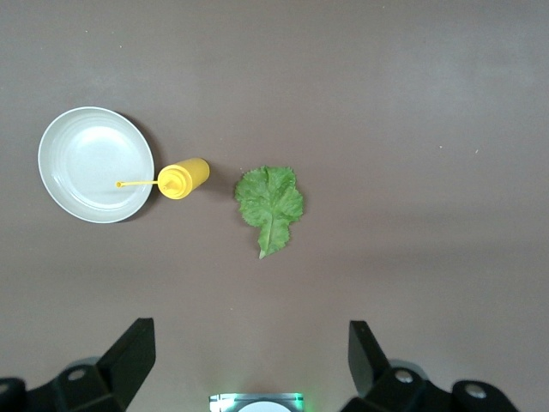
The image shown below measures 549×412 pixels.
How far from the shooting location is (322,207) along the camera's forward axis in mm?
603

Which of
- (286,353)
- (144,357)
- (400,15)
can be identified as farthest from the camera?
(286,353)

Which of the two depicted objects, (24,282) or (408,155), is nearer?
(408,155)

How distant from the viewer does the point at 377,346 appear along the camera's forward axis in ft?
0.41

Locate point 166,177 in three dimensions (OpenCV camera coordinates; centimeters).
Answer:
(-14.4, -4.0, 43.7)

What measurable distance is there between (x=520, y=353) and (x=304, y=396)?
0.45 meters

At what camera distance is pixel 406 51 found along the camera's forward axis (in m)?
0.55

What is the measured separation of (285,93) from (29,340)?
27.38 inches

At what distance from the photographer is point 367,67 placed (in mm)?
550

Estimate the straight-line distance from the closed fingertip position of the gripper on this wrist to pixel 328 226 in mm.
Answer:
460

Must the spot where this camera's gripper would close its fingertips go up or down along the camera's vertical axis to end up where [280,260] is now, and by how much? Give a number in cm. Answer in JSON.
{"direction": "down", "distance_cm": 4.0}

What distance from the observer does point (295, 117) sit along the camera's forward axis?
569mm

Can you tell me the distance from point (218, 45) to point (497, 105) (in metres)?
0.48

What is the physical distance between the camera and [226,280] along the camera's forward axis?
635 millimetres

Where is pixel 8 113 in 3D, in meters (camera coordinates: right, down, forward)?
(-0.463, -0.162, 0.567)

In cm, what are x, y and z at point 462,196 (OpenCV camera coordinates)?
(33.8, -1.9, 59.8)

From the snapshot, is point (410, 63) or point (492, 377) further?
point (492, 377)

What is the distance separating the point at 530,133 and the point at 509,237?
190mm

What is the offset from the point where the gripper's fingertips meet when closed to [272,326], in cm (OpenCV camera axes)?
(0.2, 17.6, 49.2)

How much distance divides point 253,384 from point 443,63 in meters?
0.70

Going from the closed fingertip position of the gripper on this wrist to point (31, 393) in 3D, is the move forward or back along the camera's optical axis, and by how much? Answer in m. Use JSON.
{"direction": "back", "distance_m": 0.059}

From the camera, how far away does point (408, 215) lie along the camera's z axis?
1.986ft

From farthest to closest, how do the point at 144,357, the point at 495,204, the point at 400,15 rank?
the point at 495,204
the point at 400,15
the point at 144,357

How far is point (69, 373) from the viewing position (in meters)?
0.10

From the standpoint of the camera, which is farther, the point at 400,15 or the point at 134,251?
the point at 134,251

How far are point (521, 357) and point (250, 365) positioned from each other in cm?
55.0

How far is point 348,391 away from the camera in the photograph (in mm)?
689
